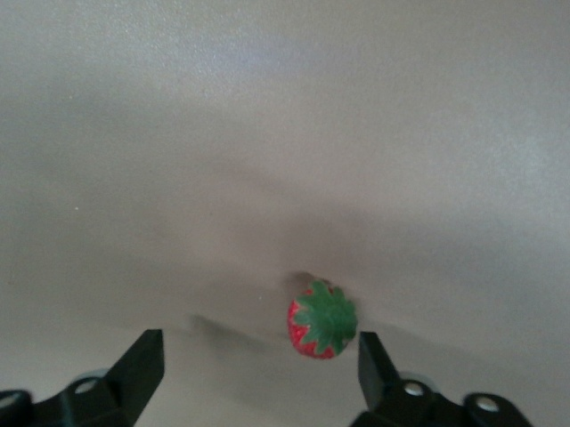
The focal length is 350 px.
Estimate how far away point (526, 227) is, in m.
0.153
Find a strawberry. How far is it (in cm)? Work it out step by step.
Pixel: (321, 316)
Opposite edges: (294, 347), (345, 299)
Size in the image = √((345 - 294)² + (347 - 299)²) = 70 px
Actual size ≈ 3.0 cm
Distance from the camera = focal length × actual size / size in the image = 350 × 3.0 / 70 = 15.0 cm
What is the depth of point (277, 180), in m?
0.156
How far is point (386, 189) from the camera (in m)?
0.154
